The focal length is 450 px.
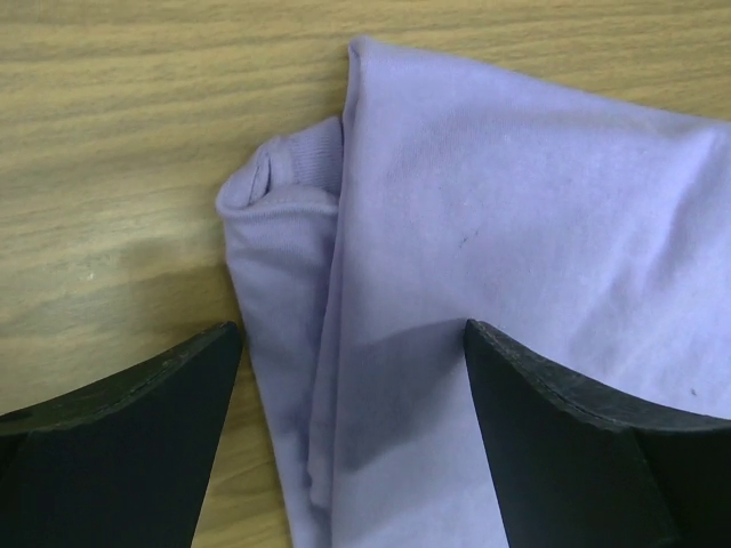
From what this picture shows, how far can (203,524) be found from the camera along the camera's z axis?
0.160m

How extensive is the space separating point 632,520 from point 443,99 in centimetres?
12.2

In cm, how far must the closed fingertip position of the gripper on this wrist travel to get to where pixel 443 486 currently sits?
6.5

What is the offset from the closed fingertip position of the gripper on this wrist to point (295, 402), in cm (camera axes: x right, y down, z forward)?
(-1.9, 2.6, 0.3)

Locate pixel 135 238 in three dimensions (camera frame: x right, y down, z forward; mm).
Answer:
(-74, -13, 140)

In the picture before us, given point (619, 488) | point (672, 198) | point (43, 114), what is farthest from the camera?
point (672, 198)

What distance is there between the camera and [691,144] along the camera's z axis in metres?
0.161

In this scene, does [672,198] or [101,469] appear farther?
[672,198]

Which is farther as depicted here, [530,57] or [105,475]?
[530,57]

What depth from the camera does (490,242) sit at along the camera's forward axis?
144 mm

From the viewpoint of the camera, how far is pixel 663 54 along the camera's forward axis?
0.185 metres

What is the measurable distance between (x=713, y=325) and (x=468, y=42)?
0.486 feet

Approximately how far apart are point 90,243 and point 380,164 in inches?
3.65

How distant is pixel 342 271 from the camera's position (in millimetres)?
134

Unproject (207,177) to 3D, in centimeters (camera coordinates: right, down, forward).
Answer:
(-5.2, -3.3, 14.4)

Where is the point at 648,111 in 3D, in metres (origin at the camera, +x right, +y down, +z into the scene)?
(0.106, -0.064, 0.167)

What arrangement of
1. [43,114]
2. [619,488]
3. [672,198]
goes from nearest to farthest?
[619,488] → [43,114] → [672,198]

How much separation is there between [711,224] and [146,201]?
200mm

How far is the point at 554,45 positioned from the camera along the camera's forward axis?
17.1 cm

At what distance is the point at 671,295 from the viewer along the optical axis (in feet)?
0.544

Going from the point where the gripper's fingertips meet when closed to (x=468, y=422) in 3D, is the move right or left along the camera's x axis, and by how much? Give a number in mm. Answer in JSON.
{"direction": "right", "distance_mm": 40}

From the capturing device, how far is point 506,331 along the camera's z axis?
0.495 ft

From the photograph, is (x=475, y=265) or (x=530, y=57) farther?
(x=530, y=57)

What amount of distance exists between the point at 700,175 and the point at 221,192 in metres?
0.171

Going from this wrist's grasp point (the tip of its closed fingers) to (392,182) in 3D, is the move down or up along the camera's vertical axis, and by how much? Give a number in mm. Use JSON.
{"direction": "up", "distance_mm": 46}

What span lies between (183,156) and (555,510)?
5.39 inches

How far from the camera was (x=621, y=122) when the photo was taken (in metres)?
0.158
